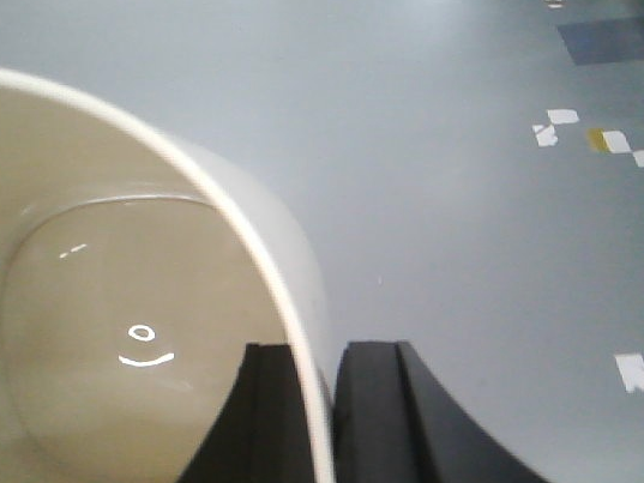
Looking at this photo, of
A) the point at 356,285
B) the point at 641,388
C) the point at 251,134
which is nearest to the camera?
the point at 641,388

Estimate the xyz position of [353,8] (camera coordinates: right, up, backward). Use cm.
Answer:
(9.5, 70.8, -178.7)

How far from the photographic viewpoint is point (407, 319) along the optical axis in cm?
127.0

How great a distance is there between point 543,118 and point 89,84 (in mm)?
1278

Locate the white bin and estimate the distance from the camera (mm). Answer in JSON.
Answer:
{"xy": [88, 291], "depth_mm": 194}

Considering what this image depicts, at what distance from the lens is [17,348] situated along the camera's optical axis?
0.191 metres

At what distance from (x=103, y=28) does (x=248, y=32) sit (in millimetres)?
466

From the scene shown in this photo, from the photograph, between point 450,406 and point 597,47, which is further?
point 597,47

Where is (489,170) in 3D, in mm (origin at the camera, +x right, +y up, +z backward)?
(412, 174, -1451)

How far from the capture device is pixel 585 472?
105.6 cm

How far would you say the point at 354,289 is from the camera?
4.209 ft

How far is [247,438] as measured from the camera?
90 mm

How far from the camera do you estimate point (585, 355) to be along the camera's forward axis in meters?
1.109

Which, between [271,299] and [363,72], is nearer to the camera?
[271,299]

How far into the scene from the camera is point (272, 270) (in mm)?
106

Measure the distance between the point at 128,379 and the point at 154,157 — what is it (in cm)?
8.4

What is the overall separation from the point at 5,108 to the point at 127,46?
186.4 centimetres

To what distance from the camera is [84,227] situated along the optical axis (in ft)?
0.600
